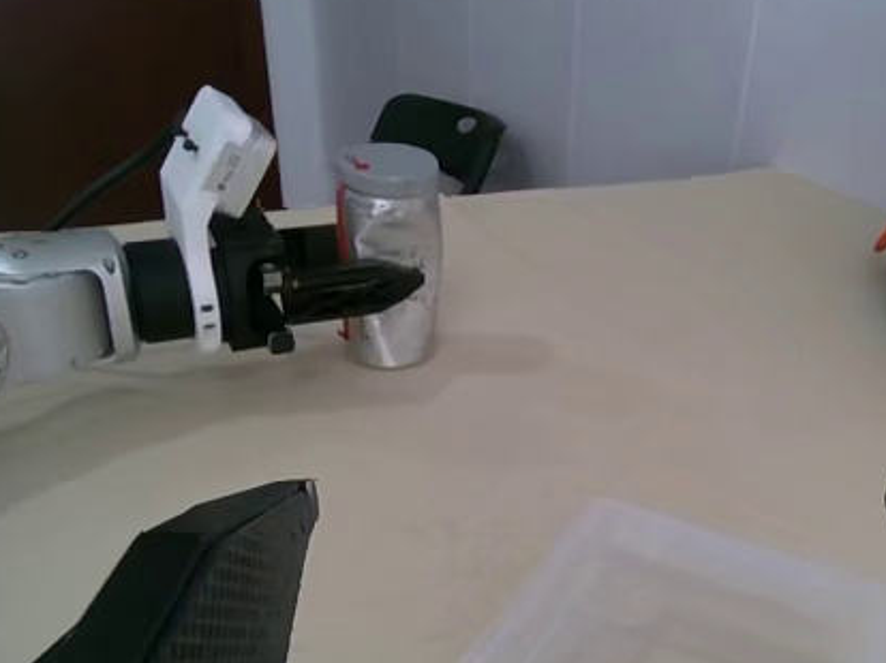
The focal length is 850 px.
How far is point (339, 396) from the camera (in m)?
0.442
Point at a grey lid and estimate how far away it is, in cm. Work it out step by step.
Location: (386, 170)
Edges: (337, 171), (437, 171)
Apparent size = 437 - 337 = 100 px
Actual size ≈ 5.1 cm
Distance = focal length × actual size / apparent size = 850 × 5.1 / 100 = 43.4 cm
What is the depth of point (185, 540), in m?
0.075
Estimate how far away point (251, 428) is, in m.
0.408
